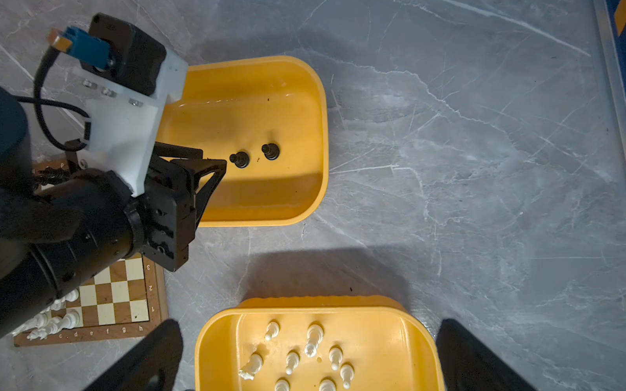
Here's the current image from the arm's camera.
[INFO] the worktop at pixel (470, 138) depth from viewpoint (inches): 11.9
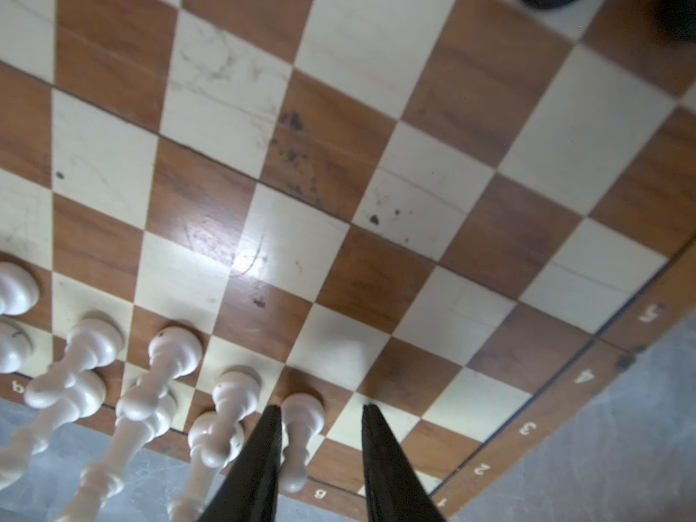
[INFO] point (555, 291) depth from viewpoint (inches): 3.4
